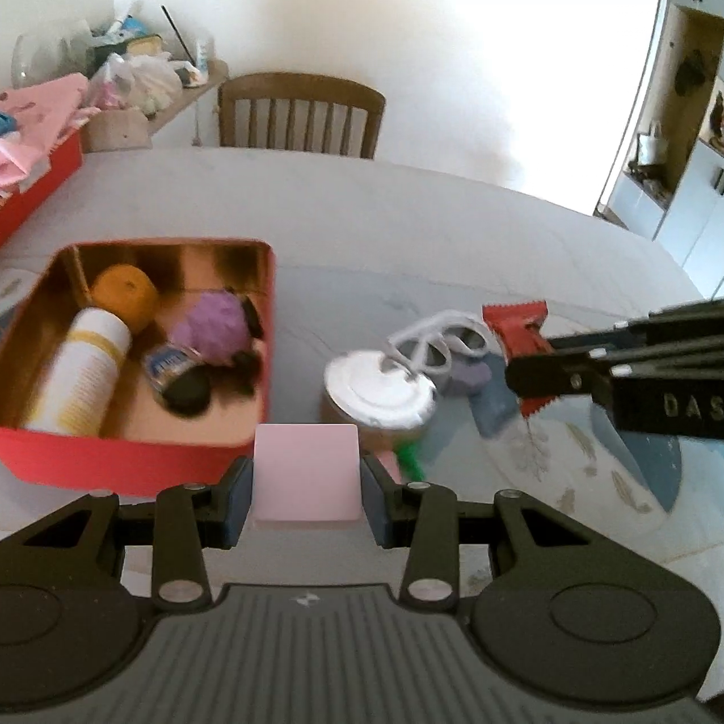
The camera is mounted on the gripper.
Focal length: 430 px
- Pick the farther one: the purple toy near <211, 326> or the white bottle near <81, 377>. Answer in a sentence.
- In terms of distance to the camera, between the purple toy near <211, 326> and the white bottle near <81, 377> the larger belongs to the purple toy.
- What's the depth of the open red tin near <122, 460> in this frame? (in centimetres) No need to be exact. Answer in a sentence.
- The range from the camera to the open red tin near <122, 460> is 20cm.
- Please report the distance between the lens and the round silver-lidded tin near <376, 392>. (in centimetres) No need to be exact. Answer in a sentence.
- Seen from the camera, the round silver-lidded tin near <376, 392> lies at a depth of 27cm.
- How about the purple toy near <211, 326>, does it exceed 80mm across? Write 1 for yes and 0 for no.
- 0
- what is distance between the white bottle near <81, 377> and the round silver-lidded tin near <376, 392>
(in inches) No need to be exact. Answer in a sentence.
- distance from the white bottle near <81, 377> to the round silver-lidded tin near <376, 392> is roughly 7in
